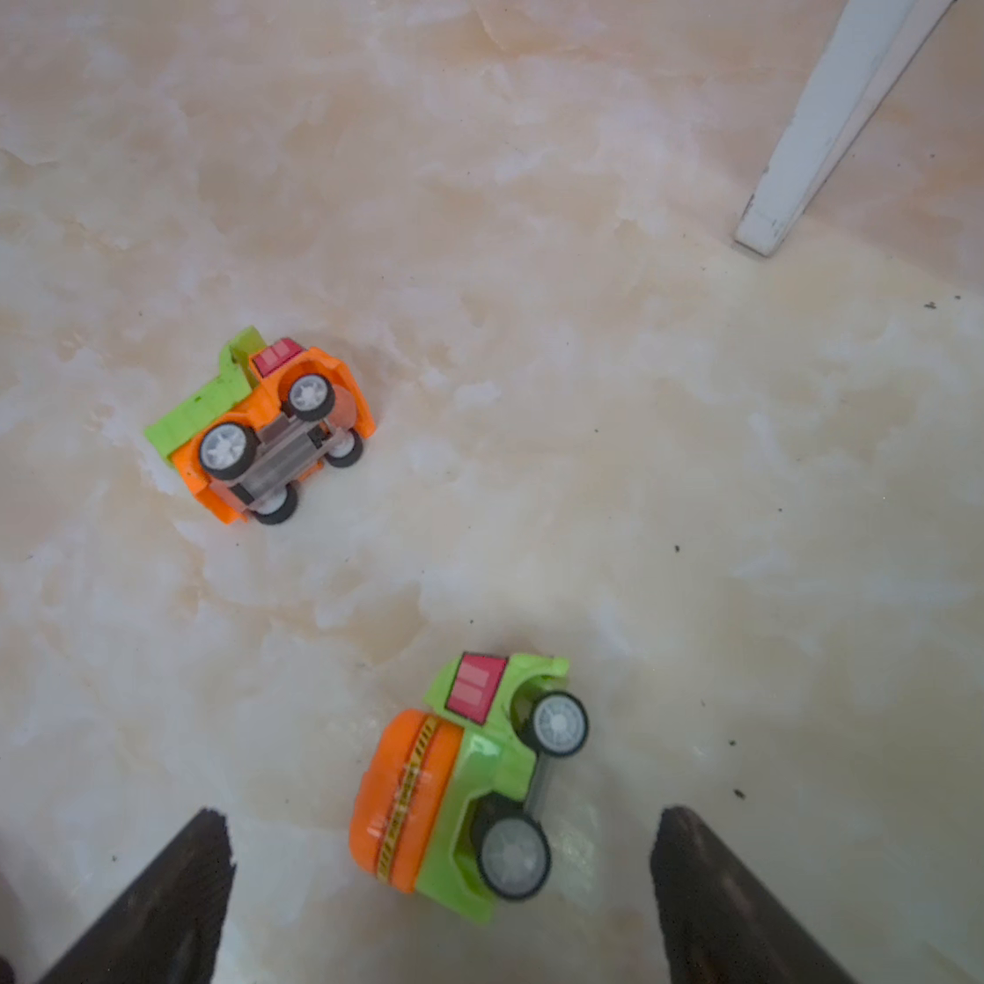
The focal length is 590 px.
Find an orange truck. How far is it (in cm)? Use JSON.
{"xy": [282, 420], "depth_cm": 14.1}
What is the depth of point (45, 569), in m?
0.162
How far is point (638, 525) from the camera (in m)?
0.151
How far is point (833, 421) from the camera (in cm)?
15.6
